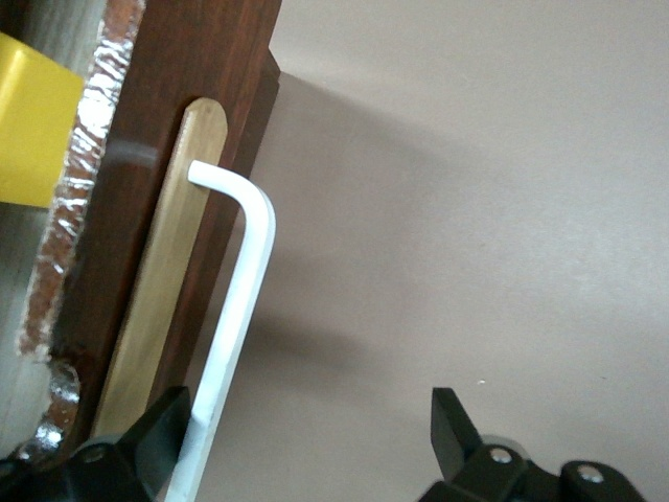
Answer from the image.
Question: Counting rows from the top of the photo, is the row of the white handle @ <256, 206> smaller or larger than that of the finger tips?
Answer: smaller

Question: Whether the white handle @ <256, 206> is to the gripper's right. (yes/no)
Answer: no

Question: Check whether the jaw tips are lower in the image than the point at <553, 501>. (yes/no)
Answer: no

